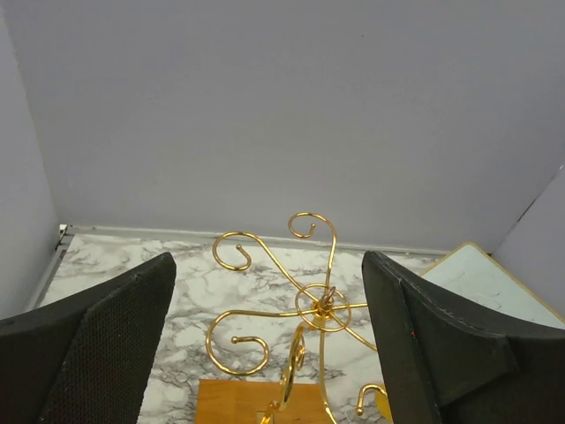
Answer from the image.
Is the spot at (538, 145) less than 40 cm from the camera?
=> No.
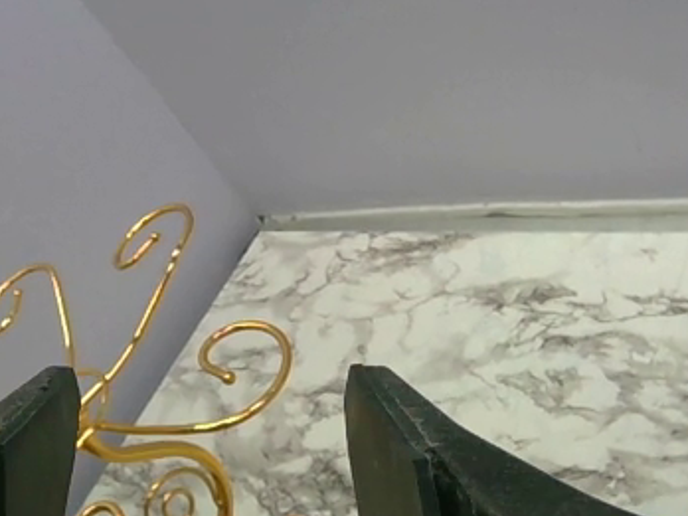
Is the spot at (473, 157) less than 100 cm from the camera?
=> Yes.
